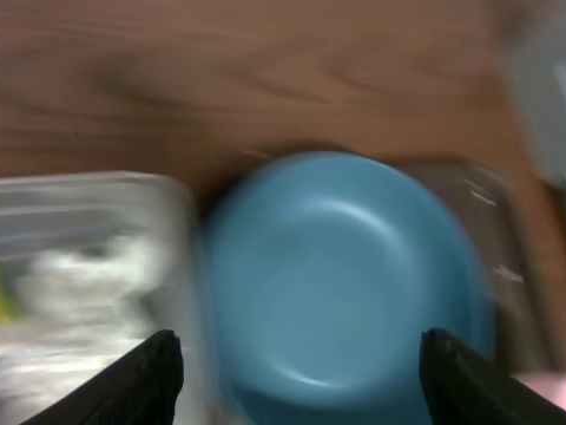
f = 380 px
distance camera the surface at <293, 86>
approximately 34.4cm
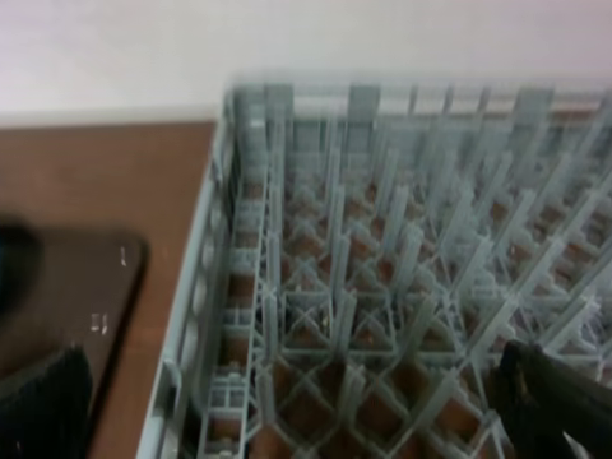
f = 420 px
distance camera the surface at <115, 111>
approximately 55.1cm
